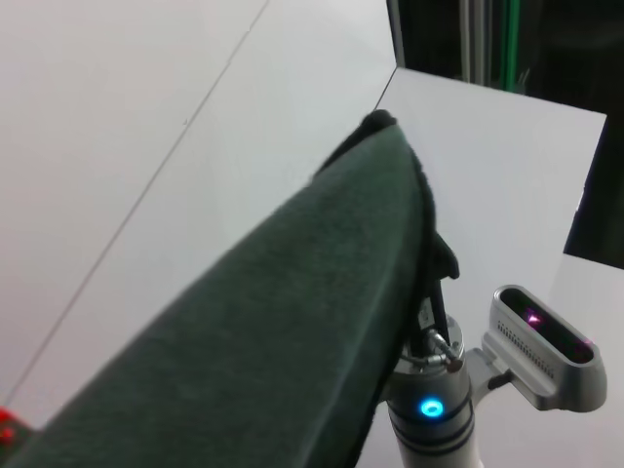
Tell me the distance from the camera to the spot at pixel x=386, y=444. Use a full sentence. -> The camera depth at the spot at pixel x=386, y=444 is 81 cm.
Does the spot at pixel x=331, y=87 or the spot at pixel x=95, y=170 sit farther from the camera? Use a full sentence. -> Of the spot at pixel x=331, y=87 and the spot at pixel x=95, y=170, the camera is farther from the spot at pixel x=331, y=87.
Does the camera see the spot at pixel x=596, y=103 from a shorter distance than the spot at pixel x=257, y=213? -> no
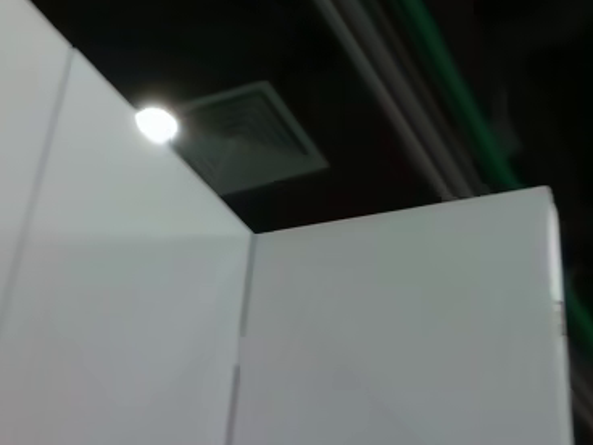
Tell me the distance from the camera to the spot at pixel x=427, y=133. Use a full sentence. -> The camera depth at the spot at pixel x=427, y=133 is 283 cm.
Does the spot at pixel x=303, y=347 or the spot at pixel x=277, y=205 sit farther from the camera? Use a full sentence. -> Of the spot at pixel x=303, y=347 and the spot at pixel x=277, y=205, the camera is farther from the spot at pixel x=277, y=205.
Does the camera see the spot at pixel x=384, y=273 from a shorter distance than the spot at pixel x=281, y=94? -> yes
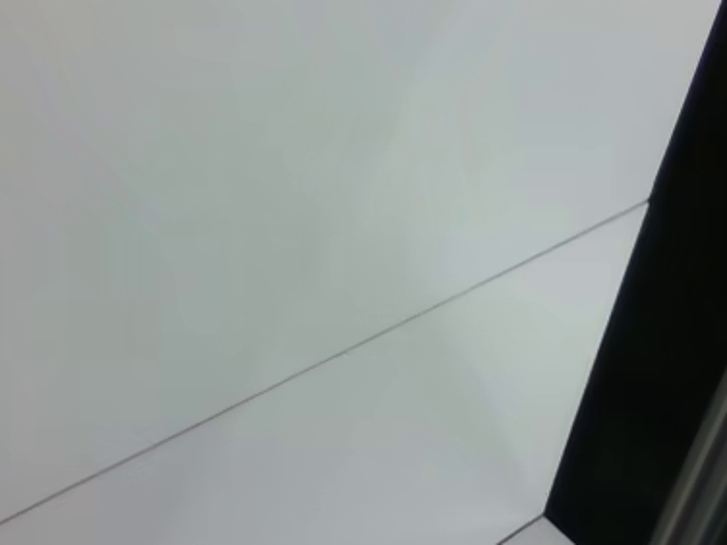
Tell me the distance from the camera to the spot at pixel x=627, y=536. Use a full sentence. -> The camera depth at the spot at pixel x=627, y=536 is 288 cm.
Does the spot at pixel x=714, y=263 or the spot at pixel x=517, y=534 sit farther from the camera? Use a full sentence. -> Of the spot at pixel x=714, y=263 and the spot at pixel x=517, y=534, the camera is farther from the spot at pixel x=714, y=263.
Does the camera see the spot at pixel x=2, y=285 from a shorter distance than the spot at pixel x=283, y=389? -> yes
